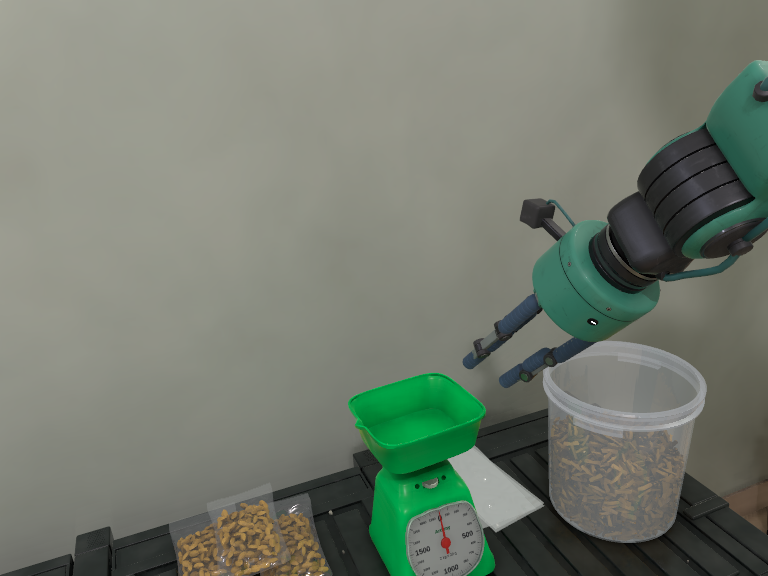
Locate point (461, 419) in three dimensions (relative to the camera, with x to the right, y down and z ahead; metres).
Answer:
(0.095, 0.160, 0.744)

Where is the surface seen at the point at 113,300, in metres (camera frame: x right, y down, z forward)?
(-0.371, 0.017, 0.835)

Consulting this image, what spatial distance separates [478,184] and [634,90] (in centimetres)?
33.2

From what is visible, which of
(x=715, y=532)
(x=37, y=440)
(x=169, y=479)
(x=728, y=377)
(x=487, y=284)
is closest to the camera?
(x=715, y=532)

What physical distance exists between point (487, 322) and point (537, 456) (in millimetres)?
264

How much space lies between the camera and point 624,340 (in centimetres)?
123.5

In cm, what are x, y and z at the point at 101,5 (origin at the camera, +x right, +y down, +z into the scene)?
(-33.6, -33.6, 72.4)

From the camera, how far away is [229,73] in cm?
80.0

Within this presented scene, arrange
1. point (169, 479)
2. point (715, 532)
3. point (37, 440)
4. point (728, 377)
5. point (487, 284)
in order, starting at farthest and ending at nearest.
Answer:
point (728, 377), point (487, 284), point (169, 479), point (37, 440), point (715, 532)

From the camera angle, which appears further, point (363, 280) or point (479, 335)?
point (479, 335)

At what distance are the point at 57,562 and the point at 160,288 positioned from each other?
369 millimetres

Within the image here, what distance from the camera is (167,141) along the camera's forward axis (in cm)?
79.8

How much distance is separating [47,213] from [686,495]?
904 mm

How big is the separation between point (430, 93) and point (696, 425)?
102.4 cm

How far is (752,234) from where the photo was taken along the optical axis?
1.421 ft

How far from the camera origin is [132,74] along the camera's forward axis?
759mm

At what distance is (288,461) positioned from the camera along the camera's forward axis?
102.4 centimetres

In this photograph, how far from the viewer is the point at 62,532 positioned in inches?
35.95

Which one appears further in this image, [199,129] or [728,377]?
[728,377]

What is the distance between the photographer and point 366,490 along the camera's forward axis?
0.858 metres

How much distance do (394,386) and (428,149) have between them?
0.384m

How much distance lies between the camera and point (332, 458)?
105.6 cm

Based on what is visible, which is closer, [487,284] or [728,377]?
[487,284]
